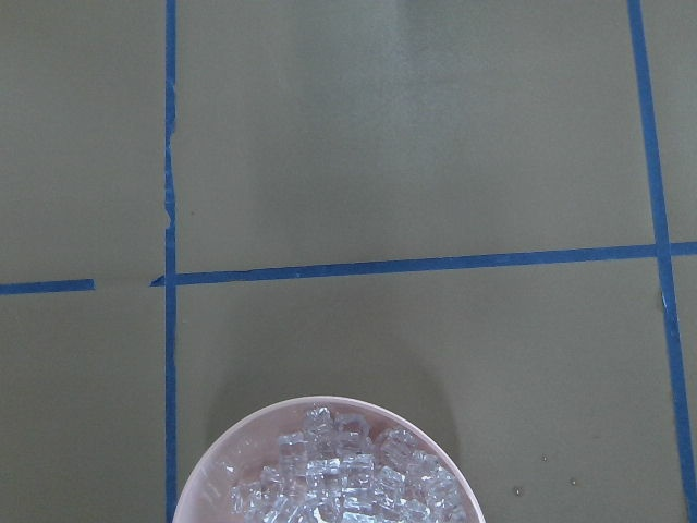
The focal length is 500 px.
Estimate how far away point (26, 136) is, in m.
0.477
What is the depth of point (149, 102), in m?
0.464
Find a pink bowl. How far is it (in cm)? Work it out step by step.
Location: (235, 446)
Opposite edges: (199, 459), (451, 459)
Apparent span = 451 - 199 = 252 px
Real span ≈ 16.0 cm
Distance = focal length · real span / apparent span = 500 · 16.0 / 252 = 31.7 cm
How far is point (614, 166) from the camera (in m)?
0.406
